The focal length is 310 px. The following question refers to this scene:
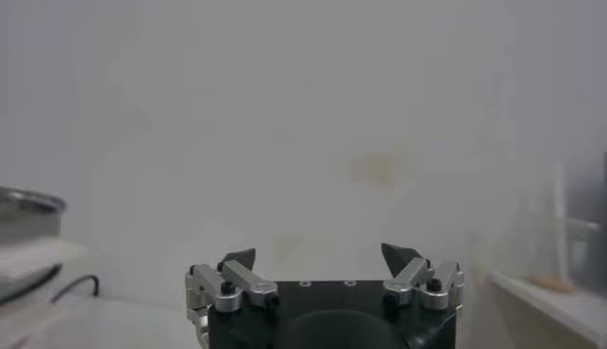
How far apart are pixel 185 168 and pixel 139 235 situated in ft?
0.513

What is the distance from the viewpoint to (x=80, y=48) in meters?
0.608

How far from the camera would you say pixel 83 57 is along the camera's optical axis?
60.8cm

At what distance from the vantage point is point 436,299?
14.6 centimetres

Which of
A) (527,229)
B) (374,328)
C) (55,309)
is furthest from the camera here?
(527,229)

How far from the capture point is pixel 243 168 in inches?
23.67

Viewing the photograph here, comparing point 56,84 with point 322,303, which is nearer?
point 322,303

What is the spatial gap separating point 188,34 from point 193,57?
0.046 m

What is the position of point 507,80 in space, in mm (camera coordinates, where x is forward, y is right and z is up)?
(608, 397, 197)

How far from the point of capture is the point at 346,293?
0.517 feet

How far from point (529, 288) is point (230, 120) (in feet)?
1.981

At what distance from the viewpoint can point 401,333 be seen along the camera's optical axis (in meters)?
0.129

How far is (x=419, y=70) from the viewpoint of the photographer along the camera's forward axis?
604mm

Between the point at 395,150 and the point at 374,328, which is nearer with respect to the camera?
the point at 374,328

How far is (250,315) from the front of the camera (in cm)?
14.1

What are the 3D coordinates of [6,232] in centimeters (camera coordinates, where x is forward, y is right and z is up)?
(27.1, -26.2, -4.6)

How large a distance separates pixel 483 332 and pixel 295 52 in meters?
0.661

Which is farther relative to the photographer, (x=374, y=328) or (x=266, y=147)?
(x=266, y=147)

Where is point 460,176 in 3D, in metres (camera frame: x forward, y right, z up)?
(0.609, 0.303, 0.007)

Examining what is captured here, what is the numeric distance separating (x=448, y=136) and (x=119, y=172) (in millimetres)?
644

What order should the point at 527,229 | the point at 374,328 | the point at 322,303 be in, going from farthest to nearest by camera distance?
the point at 527,229 → the point at 322,303 → the point at 374,328

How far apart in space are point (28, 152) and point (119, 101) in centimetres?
20.5

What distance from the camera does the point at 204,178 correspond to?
0.601m
